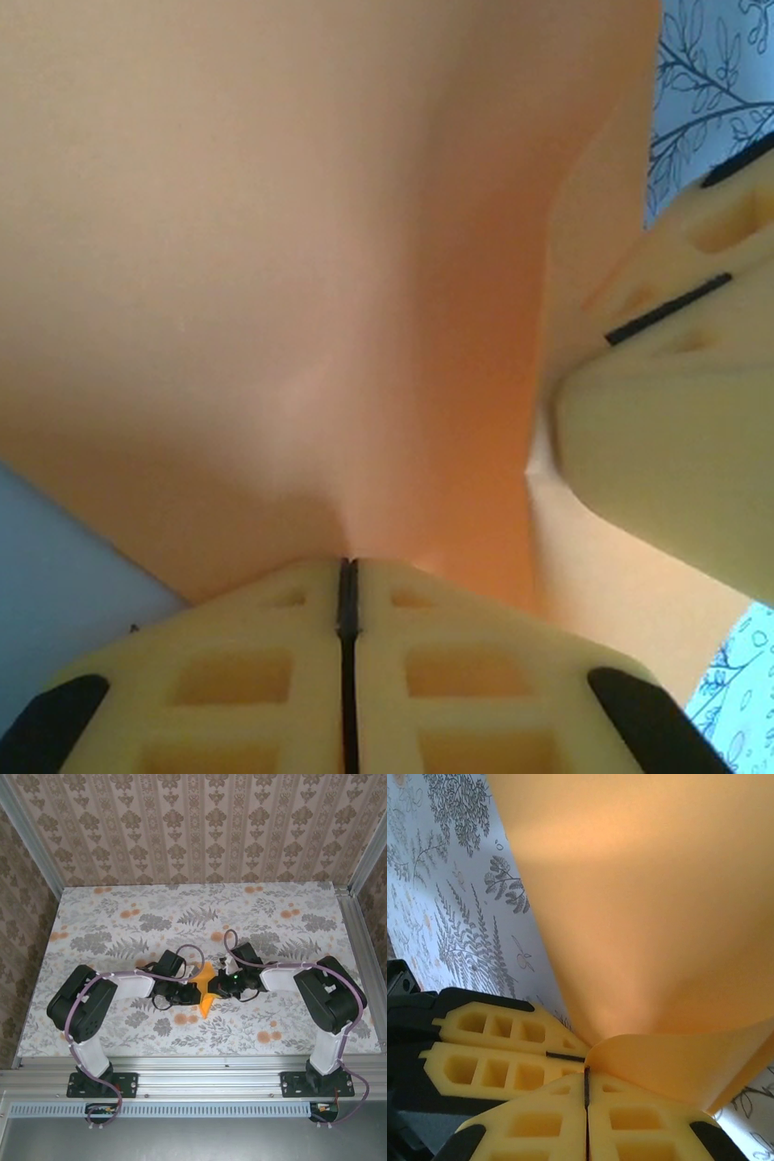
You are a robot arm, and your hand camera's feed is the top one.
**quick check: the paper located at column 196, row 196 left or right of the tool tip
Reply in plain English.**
Easy: left.

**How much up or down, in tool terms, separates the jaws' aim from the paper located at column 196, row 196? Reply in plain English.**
Nudge it 51 mm up.

